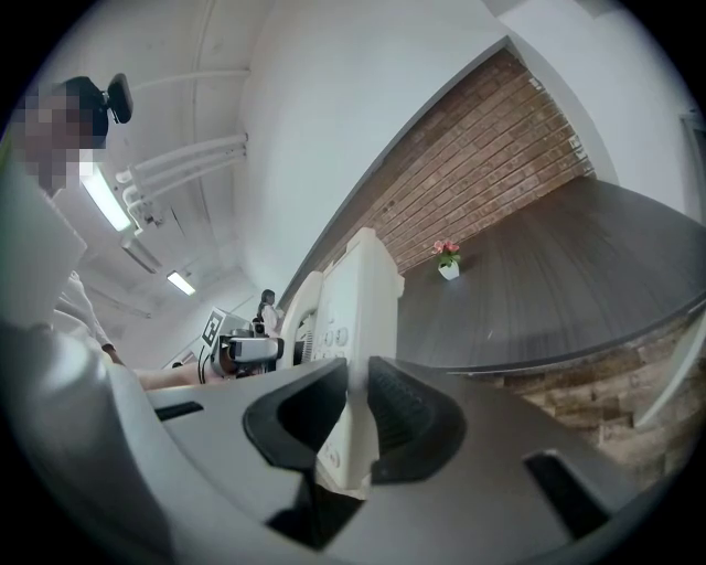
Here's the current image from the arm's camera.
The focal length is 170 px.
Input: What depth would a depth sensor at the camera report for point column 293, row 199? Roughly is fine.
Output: 1.34 metres
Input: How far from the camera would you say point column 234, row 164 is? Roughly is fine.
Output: 1.64 metres
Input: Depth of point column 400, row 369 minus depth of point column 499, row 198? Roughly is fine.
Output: -0.55 metres
